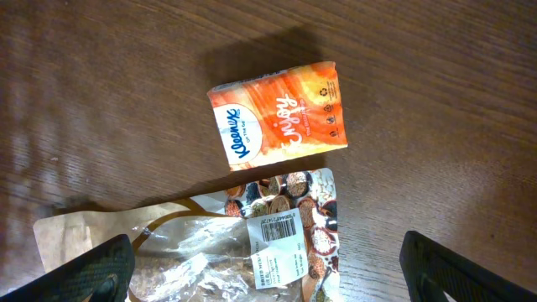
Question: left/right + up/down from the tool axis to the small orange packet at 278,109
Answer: Right: 6 mm / up: 24 mm.

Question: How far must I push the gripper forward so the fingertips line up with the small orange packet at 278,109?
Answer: Roughly 82 mm.

